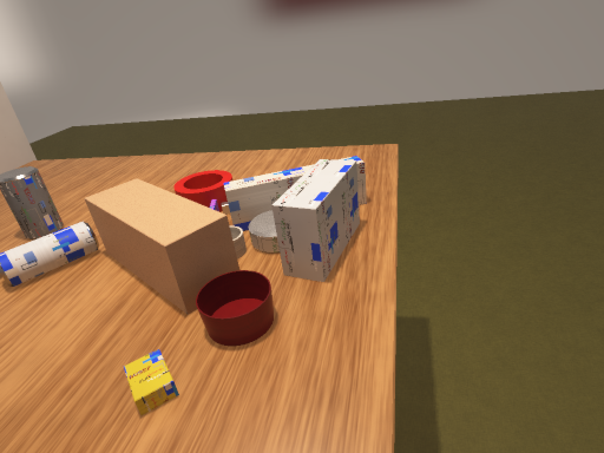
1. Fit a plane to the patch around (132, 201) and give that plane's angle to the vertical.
90°
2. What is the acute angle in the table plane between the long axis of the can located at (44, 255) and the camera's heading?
50°
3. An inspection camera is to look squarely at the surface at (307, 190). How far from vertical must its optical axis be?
0°
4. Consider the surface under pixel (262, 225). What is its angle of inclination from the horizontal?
1°
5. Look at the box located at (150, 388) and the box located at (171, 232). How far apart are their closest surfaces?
7.4 cm
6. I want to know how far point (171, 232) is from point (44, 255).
27.2 cm
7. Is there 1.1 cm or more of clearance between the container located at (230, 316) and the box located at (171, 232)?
yes
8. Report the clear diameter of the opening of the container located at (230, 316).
8.3 cm
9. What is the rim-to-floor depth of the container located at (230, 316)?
4.1 cm
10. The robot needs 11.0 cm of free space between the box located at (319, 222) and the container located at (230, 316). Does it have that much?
no
